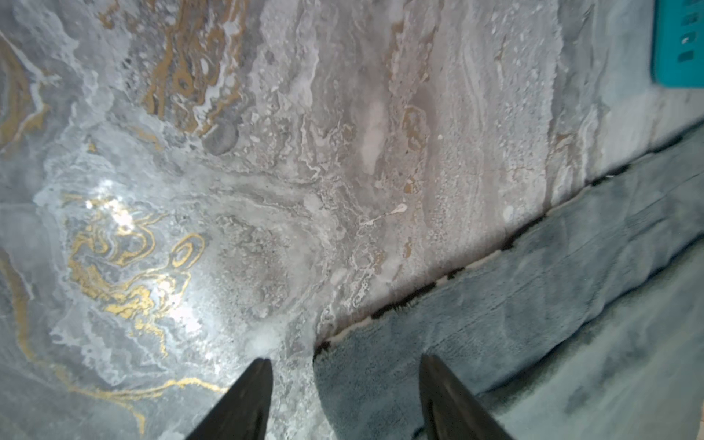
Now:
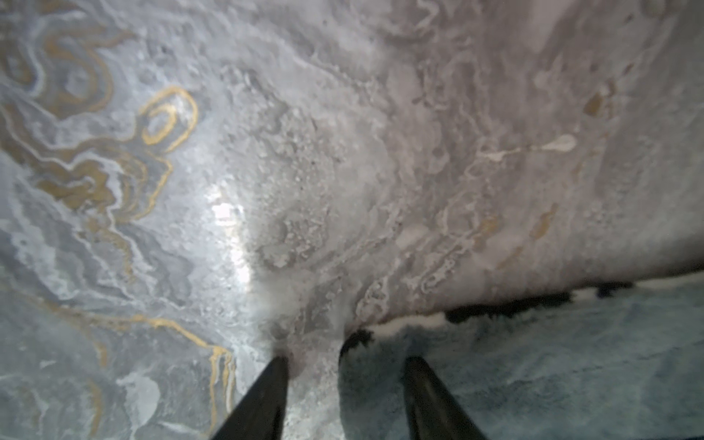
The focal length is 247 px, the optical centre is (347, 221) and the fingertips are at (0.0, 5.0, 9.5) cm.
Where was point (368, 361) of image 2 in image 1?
[329, 358]
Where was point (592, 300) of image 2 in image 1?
[445, 282]
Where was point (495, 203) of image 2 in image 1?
[378, 245]
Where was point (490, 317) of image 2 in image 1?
[394, 309]
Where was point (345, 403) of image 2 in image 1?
[321, 393]
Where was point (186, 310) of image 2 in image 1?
[203, 366]
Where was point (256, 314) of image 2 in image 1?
[252, 354]
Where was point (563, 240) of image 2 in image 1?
[422, 254]
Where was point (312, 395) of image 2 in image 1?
[301, 405]
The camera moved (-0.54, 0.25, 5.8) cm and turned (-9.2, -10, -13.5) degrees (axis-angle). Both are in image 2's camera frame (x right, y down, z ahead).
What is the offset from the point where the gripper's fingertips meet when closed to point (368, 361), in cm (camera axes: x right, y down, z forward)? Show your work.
In image 1: (329, 358)
Lens distortion: small, but non-square pixels can throw off triangulation
Depth ~ 8.4 cm
Right of the camera ~ 0.7 cm
Down from the camera ~ 4.5 cm
Offset = (right, down, depth) - fingertips = (0.7, 4.5, 8.4) - (0.0, 5.0, 9.5) = (0.7, -0.5, -1.1) cm
Would closing now pinch that exact spot? yes
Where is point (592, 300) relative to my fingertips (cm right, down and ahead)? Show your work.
In image 1: (445, 282)
Lens distortion: small
With the camera's turn undone = (445, 282) rotated by (9.2, 10, 13.5) degrees = (480, 272)
Disparity in x = 480 - 592 = -112 px
Pixels from centre = 480 - 347 = 133 px
Depth = (focal length * move right - pixels from centre * move ahead) / disparity = (247 * (-0.54) - 133 * 5.8) / (-112) = (-133.38 - 771.4) / (-112) = -904.78 / (-112) = 8.1 cm
Right of the camera ~ 8.1 cm
Down from the camera ~ 2.4 cm
Offset = (right, down, depth) - fingertips = (8.1, 2.4, 8.1) - (0.0, 5.0, 9.5) = (8.1, -2.6, -1.4) cm
Would closing now pinch that exact spot? no
